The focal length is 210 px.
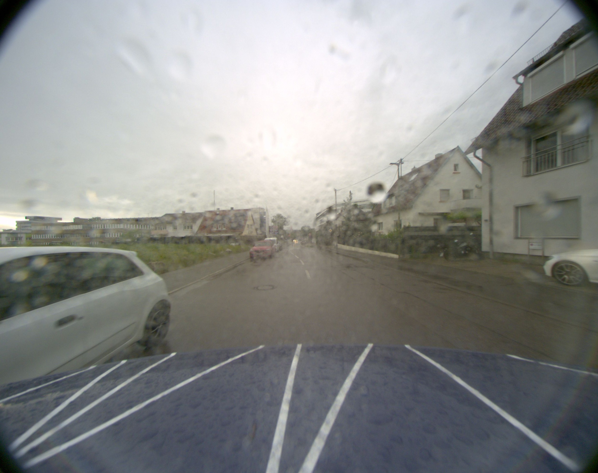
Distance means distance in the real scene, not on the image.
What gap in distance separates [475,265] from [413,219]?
35.4 feet

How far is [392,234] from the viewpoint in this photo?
57.2 feet

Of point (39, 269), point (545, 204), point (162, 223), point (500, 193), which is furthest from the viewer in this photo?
point (162, 223)

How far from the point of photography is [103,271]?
2.60 meters

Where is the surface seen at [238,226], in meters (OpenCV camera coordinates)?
(-14.21, -2.80, 48.46)

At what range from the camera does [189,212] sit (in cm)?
5440

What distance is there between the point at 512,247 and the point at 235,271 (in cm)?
1373

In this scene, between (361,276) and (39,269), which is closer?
(39,269)

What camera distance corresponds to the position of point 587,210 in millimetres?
7474

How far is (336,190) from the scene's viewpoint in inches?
1307

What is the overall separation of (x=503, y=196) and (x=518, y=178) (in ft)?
3.25

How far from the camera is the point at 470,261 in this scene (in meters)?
10.7

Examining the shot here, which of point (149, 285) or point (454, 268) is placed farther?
point (454, 268)

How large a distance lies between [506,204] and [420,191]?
9.54 metres

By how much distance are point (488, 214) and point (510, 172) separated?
2229 millimetres

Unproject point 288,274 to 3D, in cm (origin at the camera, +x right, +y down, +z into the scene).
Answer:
(-54, 165, 967)

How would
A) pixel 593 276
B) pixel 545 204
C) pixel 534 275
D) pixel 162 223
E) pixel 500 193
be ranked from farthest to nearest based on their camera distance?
pixel 162 223, pixel 500 193, pixel 545 204, pixel 534 275, pixel 593 276

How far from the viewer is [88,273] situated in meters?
2.40

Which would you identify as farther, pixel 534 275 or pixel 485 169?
pixel 485 169

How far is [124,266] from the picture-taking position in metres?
2.99

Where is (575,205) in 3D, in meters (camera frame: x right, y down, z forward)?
(10.42, -1.27, 7.95)

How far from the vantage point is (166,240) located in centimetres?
4730

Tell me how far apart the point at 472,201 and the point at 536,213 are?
10.1 metres
